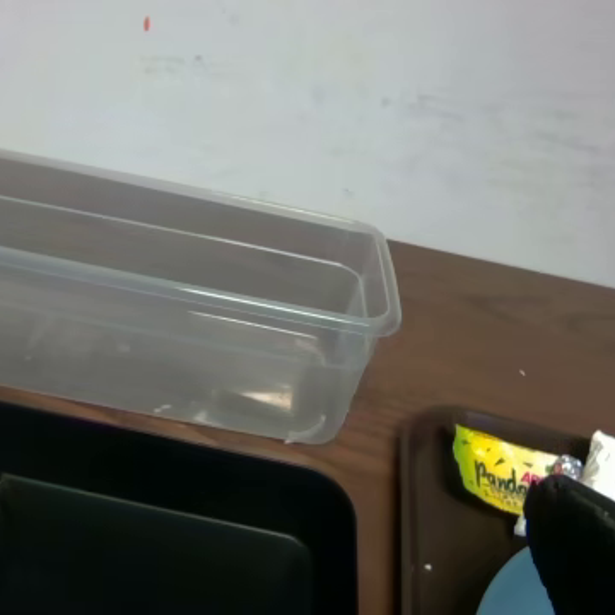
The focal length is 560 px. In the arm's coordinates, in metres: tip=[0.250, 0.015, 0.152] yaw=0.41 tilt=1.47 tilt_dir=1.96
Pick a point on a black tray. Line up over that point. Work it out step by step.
Black tray: pixel (166, 527)
Where the gripper would land: below the image
Error right in the image ≈ -0.021 m
Error up in the image ≈ 0.108 m
Image right, in the arm's axes = (cos(yaw), sin(yaw)) = (cos(0.41), sin(0.41)) = (0.917, 0.399)
Image up, in the arm's axes = (-sin(yaw), cos(yaw)) = (-0.399, 0.917)
Move = error right × image right + error up × image up = -0.021 × (0.917, 0.399) + 0.108 × (-0.399, 0.917) = (-0.062, 0.091) m
New position = tip + move = (0.250, 0.015) + (-0.062, 0.091) = (0.188, 0.106) m
Length of the move = √((-0.062)² + 0.091²) = 0.110 m
Already lined up (within 0.02 m)? 0.110 ≥ 0.02, so no
